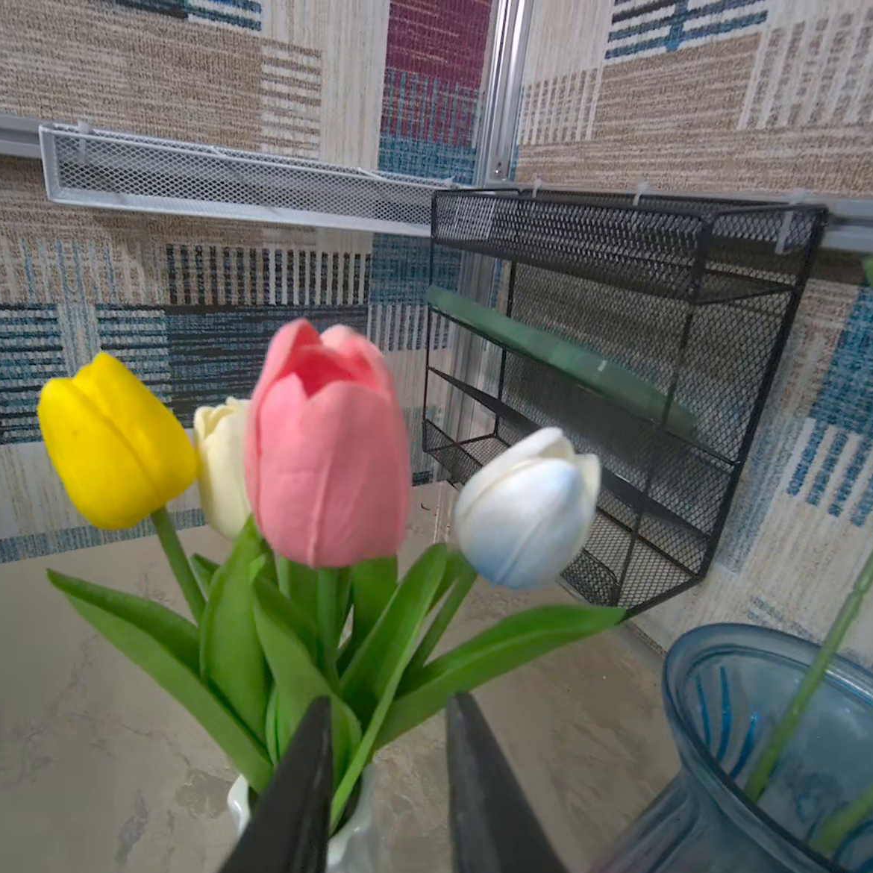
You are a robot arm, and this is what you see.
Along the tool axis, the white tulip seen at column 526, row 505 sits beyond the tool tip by 4.4 cm.
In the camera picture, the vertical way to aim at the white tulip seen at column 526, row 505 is up.
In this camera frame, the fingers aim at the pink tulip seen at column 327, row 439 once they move up.
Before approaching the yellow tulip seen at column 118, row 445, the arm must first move 7.2 cm left and 2.9 cm up.
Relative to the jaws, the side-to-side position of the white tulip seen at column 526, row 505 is 3.3 cm right.
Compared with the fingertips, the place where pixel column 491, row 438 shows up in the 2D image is higher.
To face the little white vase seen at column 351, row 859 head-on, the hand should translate 1.4 cm left and 11.1 cm down.
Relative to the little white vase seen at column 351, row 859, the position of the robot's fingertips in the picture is higher.
